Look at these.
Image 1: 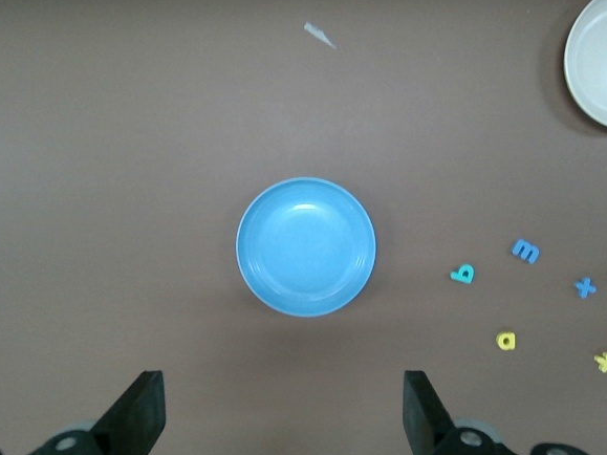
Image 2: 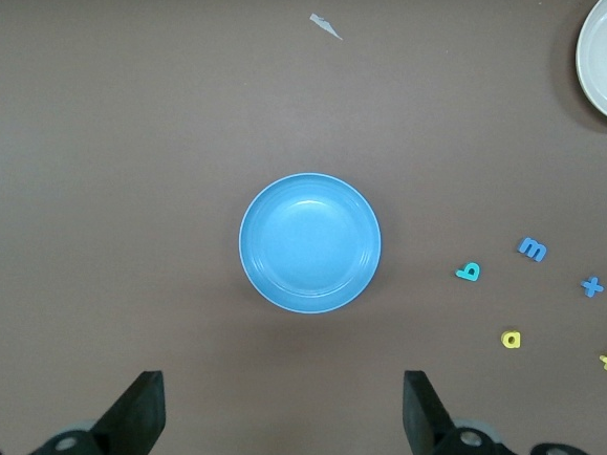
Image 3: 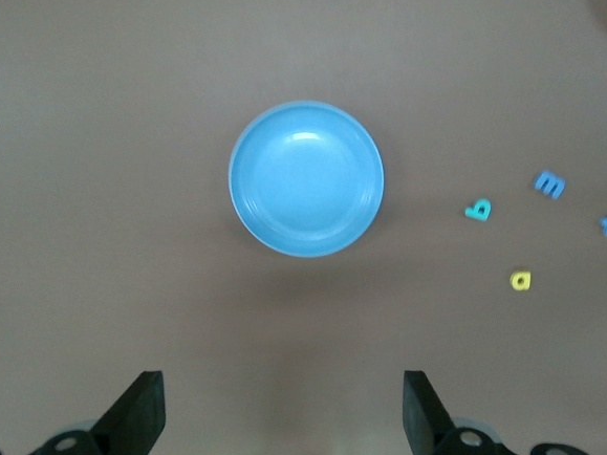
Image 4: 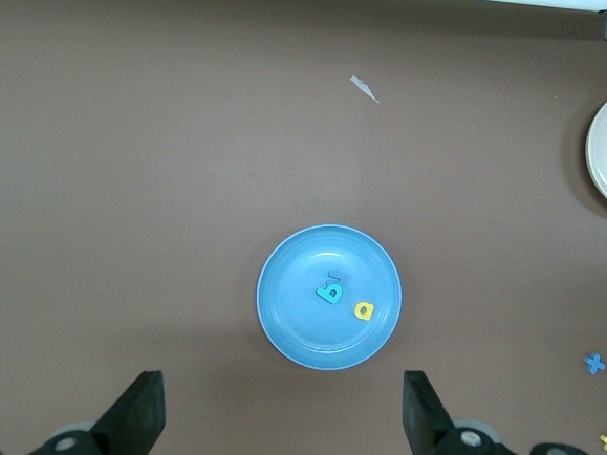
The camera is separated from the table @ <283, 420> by five hundred sixty-eight millimetres.
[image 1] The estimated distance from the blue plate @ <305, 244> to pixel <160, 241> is two hundred seventeen millimetres.
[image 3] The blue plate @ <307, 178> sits five hundred thirty-seven millimetres from the camera.
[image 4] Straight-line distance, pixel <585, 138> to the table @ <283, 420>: six hundred fourteen millimetres.
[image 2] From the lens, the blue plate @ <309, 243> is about five hundred eighty-six millimetres away.
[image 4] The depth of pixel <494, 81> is six hundred one millimetres.
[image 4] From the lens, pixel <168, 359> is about five hundred sixty-two millimetres away.
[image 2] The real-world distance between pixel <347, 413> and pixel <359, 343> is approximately one hundred twelve millimetres.
